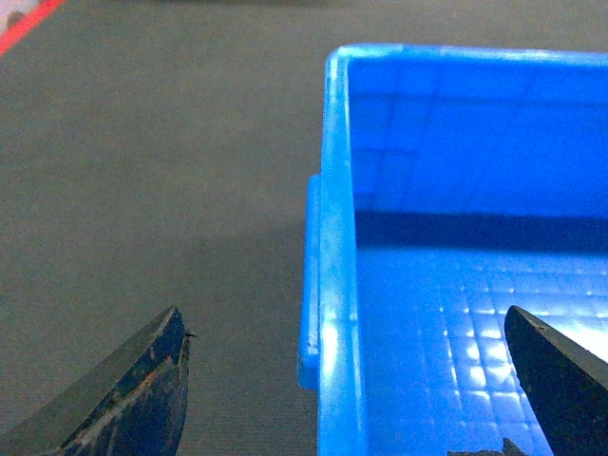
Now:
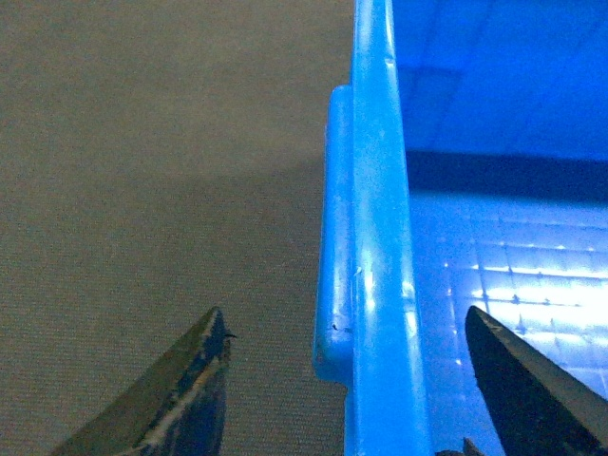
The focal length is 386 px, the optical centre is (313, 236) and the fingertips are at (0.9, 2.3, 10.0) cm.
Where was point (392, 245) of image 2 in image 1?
[343, 289]
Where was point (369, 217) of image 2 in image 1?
[329, 270]
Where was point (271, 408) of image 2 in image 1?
[268, 436]
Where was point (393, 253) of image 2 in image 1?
[343, 293]
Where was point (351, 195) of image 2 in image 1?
[319, 255]
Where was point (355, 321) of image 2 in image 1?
[320, 340]
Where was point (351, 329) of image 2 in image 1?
[318, 345]
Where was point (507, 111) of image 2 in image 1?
[458, 179]
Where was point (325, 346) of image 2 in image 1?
[303, 358]
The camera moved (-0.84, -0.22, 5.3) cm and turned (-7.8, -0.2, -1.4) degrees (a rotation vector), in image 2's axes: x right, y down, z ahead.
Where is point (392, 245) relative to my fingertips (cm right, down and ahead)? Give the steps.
Match in image 1: (343, 289)
Lens distortion: small
With the camera's turn undone = (343, 289) rotated by (7.8, 0.2, 1.4) degrees = (343, 237)
Parallax in x = 343 - 392 = -49 px
Pixels from centre = 343 - 313 = 30 px
Depth = (focal length * move right - pixels from centre * move ahead) / parallax = (386 * (-0.84) - 30 * 5.3) / (-49) = (-324.24 - 159) / (-49) = -483.24 / (-49) = 9.9 cm
Right of the camera = (x - centre x) * depth / focal length = (392 - 313) * 9.9 / 386 = 2.0 cm
Down from the camera = (y - centre y) * depth / focal length = (245 - 236) * 9.9 / 386 = 0.2 cm
Offset = (right, down, depth) - fingertips = (2.0, 0.2, 9.9) - (0.9, 2.3, 10.0) = (1.1, -2.1, -0.1) cm
Between the fingers? maybe
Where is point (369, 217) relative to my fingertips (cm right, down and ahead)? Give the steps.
Match in image 1: (329, 270)
Lens distortion: small
With the camera's turn undone = (329, 270) rotated by (7.8, 0.2, 1.4) degrees = (330, 218)
Parallax in x = 330 - 369 = -39 px
Pixels from centre = 330 - 313 = 17 px
Depth = (focal length * move right - pixels from centre * move ahead) / parallax = (386 * (-0.84) - 17 * 5.3) / (-39) = (-324.24 - 90.1) / (-39) = -414.34 / (-39) = 10.6 cm
Right of the camera = (x - centre x) * depth / focal length = (369 - 313) * 10.6 / 386 = 1.5 cm
Down from the camera = (y - centre y) * depth / focal length = (217 - 236) * 10.6 / 386 = -0.5 cm
Offset = (right, down, depth) - fingertips = (1.5, -0.5, 10.6) - (0.9, 2.3, 10.0) = (0.6, -2.8, 0.6) cm
Between the fingers? no
